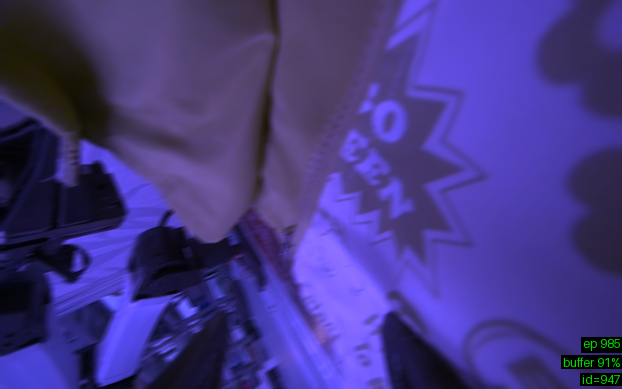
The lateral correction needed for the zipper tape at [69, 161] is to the left.
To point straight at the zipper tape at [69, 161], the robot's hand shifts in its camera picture up.
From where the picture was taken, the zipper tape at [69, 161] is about 5.1 in away.
